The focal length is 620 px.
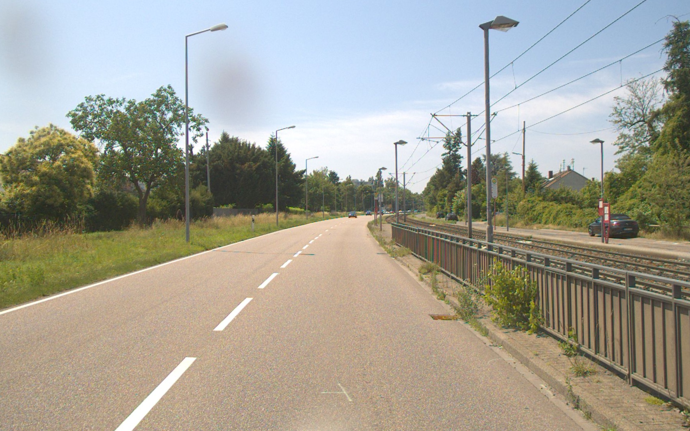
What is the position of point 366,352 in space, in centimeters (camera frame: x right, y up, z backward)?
(24, -145, -693)

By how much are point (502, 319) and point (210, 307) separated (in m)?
4.50

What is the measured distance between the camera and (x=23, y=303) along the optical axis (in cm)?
1019

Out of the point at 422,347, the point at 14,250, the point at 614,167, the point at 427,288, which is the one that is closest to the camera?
the point at 422,347

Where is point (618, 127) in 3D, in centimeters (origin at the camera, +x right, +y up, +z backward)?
(2661, 817, -6063)

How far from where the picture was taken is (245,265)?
17006 mm

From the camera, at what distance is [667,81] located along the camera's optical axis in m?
54.0

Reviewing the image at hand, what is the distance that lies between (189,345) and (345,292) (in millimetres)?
4916

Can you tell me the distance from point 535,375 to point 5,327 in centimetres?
646

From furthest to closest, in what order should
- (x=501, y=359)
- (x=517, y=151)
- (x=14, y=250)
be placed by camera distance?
(x=517, y=151), (x=14, y=250), (x=501, y=359)

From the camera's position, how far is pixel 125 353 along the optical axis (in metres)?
6.52

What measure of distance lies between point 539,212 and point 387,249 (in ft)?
133

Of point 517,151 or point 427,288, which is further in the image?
point 517,151

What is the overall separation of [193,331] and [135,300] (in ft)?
10.2

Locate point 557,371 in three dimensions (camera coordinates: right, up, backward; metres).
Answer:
(1.95, -1.37, -5.71)

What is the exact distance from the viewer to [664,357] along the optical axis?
4892mm

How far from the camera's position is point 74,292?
37.2 feet

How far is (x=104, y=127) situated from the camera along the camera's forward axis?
1746 inches

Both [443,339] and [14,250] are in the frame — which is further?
[14,250]

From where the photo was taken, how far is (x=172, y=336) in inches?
294

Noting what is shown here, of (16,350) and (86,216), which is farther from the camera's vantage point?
(86,216)

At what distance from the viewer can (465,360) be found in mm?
6546

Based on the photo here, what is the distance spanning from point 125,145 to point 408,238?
26.8 metres
